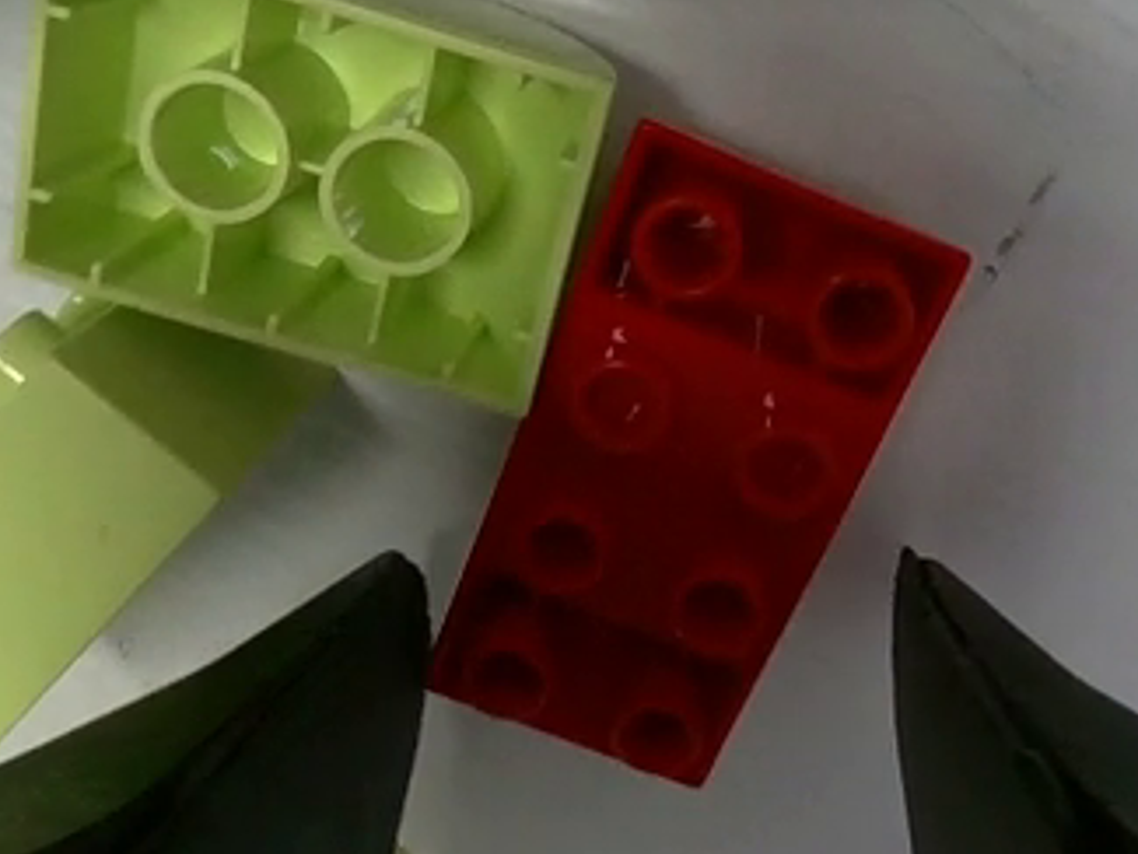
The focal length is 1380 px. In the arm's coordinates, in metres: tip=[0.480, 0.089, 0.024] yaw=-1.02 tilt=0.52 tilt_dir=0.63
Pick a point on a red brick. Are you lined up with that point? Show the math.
Red brick: pixel (716, 449)
Spot straight below the gripper: (657, 586)
Gap right in the picture ≈ 0.007 m
Gap up in the picture ≈ 0.021 m
Picture right, in the arm's axes = (cos(yaw), sin(yaw)) = (cos(-1.02), sin(-1.02)) = (0.523, -0.852)
Picture up, in the arm's axes = (-sin(yaw), cos(yaw)) = (0.852, 0.523)
Move = gap right * picture right + gap up * picture up = 0.007 * (0.523, -0.852) + 0.021 * (0.852, 0.523) = (0.022, 0.005) m
New position = tip + move = (0.480, 0.089) + (0.022, 0.005) = (0.502, 0.094) m
Length of the move = sqrt(0.022^2 + 0.005^2) = 0.023 m
Lined up (within 0.02 m)? 0.023 >= 0.02, so no
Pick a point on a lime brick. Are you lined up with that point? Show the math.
Lime brick: pixel (295, 155)
Spot straight below the gripper: (657, 586)
Gap right in the picture ≈ -0.029 m
Gap up in the picture ≈ 0.048 m
Picture right, in the arm's axes = (cos(yaw), sin(yaw)) = (cos(-1.02), sin(-1.02)) = (0.523, -0.852)
Picture up, in the arm's axes = (-sin(yaw), cos(yaw)) = (0.852, 0.523)
Move = gap right * picture right + gap up * picture up = -0.029 * (0.523, -0.852) + 0.048 * (0.852, 0.523) = (0.026, 0.050) m
New position = tip + move = (0.480, 0.089) + (0.026, 0.050) = (0.506, 0.139) m
Length of the move = sqrt(0.026^2 + 0.050^2) = 0.056 m
Lined up (within 0.02 m)? 0.056 >= 0.02, so no
